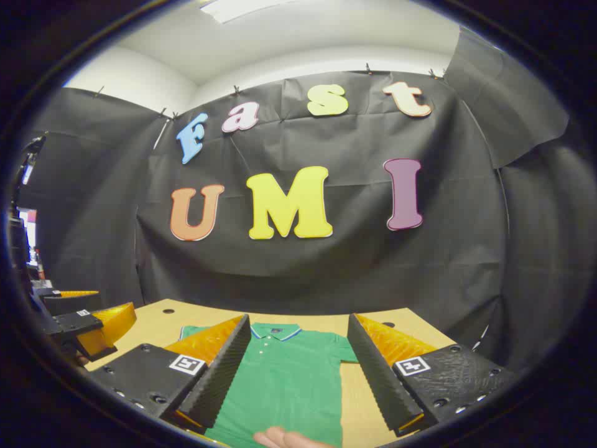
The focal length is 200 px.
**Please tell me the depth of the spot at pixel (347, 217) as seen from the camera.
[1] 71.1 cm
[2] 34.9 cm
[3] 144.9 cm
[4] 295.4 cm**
1

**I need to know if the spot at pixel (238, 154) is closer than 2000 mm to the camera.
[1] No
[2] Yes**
2

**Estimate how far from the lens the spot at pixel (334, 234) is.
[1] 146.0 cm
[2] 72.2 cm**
2

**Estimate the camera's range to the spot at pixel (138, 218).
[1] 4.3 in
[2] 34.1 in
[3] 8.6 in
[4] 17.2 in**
2

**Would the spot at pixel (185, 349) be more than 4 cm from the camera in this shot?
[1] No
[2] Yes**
2

